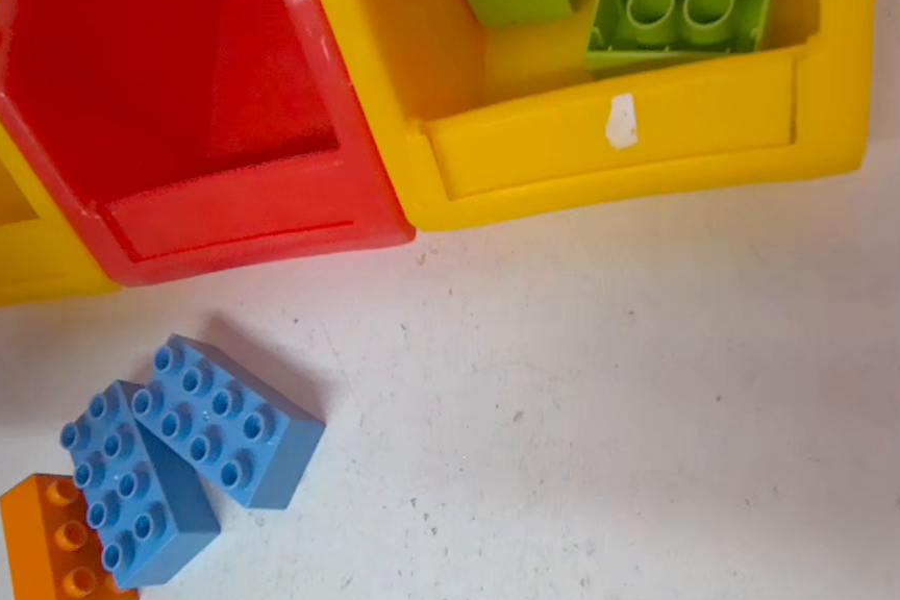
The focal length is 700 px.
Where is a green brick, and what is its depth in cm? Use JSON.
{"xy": [682, 1], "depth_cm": 19.7}
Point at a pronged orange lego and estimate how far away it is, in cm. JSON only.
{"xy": [65, 592], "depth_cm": 23.7}
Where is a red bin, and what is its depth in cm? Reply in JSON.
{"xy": [169, 93], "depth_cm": 26.6}
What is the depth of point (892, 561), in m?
0.176
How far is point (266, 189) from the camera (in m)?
0.215
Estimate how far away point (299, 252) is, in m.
0.226
